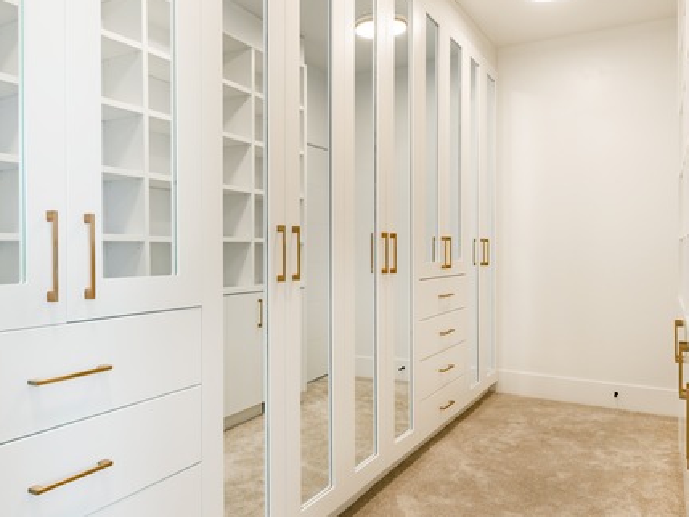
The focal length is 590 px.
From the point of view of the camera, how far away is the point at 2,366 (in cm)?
115

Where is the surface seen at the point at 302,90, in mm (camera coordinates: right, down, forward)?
(-156, -613, 2108)

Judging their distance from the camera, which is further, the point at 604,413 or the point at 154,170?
the point at 604,413

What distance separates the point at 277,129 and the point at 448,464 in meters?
2.04

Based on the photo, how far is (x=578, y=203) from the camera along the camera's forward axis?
4440mm

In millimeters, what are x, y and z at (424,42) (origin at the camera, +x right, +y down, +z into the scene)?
(433, -1185, 3204)

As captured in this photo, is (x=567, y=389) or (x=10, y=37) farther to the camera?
(x=567, y=389)

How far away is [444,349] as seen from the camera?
3480 mm

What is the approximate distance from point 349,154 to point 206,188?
0.90 m

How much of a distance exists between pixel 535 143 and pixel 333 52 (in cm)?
269

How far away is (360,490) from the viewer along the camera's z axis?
256 centimetres

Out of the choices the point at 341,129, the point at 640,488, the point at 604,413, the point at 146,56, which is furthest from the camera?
the point at 604,413

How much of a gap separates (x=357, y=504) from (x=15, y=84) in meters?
2.15

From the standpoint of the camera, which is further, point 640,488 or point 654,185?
point 654,185

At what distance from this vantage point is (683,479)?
9.33ft

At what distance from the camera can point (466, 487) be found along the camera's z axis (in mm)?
2822

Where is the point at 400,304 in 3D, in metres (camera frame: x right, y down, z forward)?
(0.27, 0.22, 2.91)

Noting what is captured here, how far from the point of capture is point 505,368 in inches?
184

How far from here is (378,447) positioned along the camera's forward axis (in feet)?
8.96

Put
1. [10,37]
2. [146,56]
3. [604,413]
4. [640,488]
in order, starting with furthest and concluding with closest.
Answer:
1. [604,413]
2. [640,488]
3. [146,56]
4. [10,37]

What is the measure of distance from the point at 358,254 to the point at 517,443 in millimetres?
1672

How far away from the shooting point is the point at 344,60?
2.40 metres

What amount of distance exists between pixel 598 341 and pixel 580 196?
3.46 ft
